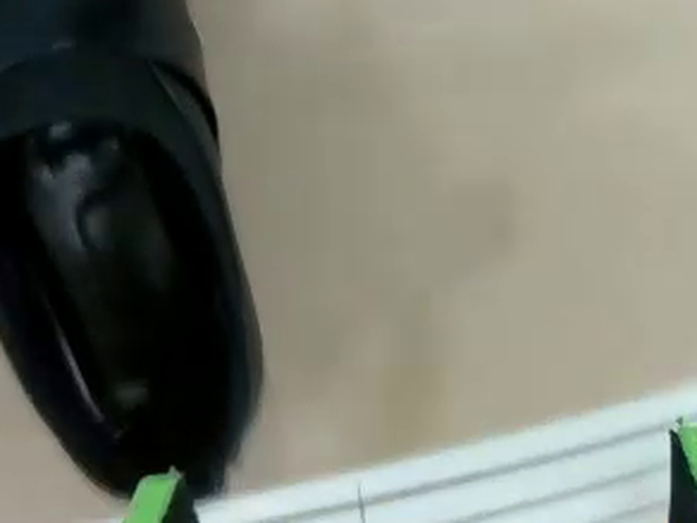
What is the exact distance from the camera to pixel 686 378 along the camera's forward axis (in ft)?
1.18

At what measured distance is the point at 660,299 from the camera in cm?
34.7

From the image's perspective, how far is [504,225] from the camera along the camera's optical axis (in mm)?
322

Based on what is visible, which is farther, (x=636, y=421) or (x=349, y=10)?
(x=636, y=421)

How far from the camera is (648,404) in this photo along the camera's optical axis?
0.52m

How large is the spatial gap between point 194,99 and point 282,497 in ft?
1.08

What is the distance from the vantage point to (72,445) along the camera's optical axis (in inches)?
8.85

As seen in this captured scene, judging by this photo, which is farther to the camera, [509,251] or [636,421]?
[636,421]

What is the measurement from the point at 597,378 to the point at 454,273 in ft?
0.27

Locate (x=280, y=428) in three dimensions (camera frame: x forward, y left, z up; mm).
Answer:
(325, 26, -64)

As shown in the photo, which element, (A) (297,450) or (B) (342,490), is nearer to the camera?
(A) (297,450)

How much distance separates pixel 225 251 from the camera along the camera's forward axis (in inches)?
8.36

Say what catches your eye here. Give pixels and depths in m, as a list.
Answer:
- tan tabletop (655, 68): 0.318 m
- chunky black loafer (56, 91): 0.184 m

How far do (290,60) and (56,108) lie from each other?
0.12m

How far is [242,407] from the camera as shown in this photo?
23.0cm

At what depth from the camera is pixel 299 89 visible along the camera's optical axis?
29.3 centimetres

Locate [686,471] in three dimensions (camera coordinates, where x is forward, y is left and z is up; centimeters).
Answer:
(12.4, -5.1, -3.3)

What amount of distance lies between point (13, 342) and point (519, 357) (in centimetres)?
20.0
